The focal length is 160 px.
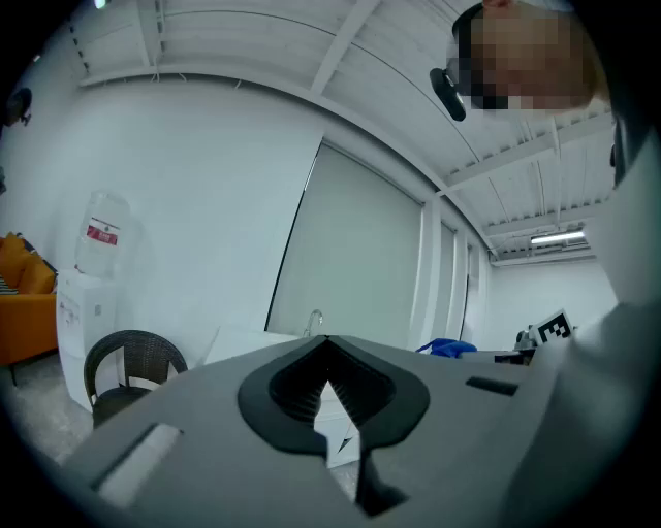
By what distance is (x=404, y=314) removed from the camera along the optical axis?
1.590 metres

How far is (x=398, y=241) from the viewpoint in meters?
1.639

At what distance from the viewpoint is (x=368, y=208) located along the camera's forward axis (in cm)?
149.5

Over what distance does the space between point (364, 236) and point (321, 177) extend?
0.674 metres

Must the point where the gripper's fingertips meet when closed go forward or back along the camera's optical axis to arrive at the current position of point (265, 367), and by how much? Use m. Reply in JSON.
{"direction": "back", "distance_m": 0.045}

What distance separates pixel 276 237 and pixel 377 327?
4.012 feet

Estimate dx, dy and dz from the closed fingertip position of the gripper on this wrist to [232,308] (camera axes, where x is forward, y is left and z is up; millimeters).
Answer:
(715, 588, -234)

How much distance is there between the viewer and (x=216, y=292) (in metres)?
0.797

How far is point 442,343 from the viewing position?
219 millimetres

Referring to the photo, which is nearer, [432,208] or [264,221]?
[264,221]

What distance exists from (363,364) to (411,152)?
6.701 ft

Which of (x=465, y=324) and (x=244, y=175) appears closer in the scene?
(x=244, y=175)

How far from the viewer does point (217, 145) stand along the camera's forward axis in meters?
0.843

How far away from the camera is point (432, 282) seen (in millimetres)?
1656

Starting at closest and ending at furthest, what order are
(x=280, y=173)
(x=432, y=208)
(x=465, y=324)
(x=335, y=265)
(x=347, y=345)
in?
1. (x=347, y=345)
2. (x=280, y=173)
3. (x=335, y=265)
4. (x=432, y=208)
5. (x=465, y=324)

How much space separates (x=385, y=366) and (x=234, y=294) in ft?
3.242

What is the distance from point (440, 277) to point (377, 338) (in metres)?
1.351

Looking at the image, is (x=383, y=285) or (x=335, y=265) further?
(x=383, y=285)

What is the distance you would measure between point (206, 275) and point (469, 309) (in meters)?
3.799

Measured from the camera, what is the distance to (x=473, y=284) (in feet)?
7.847

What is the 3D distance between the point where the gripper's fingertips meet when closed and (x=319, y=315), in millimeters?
821

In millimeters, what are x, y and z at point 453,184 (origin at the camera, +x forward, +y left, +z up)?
(1525, -1557, 971)

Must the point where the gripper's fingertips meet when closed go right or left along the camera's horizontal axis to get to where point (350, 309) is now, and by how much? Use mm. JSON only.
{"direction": "right", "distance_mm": 174}

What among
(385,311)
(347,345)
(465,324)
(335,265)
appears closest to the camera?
(347,345)

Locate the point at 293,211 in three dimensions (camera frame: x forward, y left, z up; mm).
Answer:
(1034, 248, 343)

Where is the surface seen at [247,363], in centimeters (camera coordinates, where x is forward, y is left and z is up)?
(6.7, 4.3, -5.4)

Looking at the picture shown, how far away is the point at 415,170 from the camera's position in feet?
5.225
